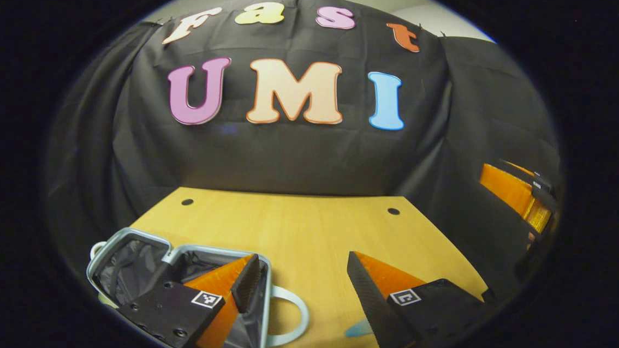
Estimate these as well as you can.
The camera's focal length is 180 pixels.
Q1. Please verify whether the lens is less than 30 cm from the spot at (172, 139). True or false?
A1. False.

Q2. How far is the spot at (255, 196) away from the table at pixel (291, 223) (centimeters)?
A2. 23.0 cm.

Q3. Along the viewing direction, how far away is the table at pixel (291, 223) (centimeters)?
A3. 52.7 cm.

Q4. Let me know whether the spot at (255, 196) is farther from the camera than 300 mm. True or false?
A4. True.

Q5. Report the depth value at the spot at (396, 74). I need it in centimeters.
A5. 56.7 cm.

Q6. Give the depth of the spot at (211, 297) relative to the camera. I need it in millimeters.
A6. 57 mm.

